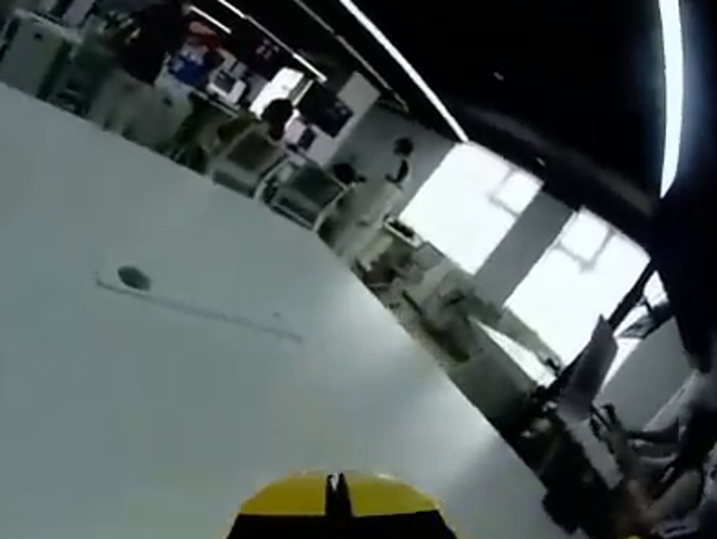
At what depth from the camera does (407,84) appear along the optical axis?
571.7 centimetres

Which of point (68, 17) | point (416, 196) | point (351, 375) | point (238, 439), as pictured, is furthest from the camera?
point (416, 196)

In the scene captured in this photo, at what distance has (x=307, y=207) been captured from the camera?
10.697ft

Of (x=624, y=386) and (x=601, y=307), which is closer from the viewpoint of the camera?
(x=624, y=386)

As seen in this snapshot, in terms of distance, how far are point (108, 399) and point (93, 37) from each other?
118.73 inches

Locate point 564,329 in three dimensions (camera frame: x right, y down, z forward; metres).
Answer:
(2.515, 0.692, 4.176)

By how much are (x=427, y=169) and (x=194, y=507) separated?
6.063m

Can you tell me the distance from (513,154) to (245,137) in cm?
409.6

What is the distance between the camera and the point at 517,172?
5129 mm

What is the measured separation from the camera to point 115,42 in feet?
6.679

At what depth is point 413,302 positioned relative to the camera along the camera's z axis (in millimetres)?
5187

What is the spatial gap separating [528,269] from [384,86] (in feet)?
13.064

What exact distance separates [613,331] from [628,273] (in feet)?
13.190

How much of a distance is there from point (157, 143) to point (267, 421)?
294.7 centimetres

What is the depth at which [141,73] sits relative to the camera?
2.046m

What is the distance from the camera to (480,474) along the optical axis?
0.520 m

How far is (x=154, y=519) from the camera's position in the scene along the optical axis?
172 mm

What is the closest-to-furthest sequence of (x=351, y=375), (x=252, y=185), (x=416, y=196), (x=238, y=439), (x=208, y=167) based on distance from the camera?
(x=238, y=439) → (x=351, y=375) → (x=208, y=167) → (x=252, y=185) → (x=416, y=196)

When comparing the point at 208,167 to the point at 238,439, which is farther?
the point at 208,167

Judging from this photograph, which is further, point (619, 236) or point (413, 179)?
point (413, 179)

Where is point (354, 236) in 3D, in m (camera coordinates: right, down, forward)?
(-0.035, -0.327, 3.835)

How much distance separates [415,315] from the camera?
4.881 meters

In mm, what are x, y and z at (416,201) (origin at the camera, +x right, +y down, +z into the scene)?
(901, -1042, 5851)
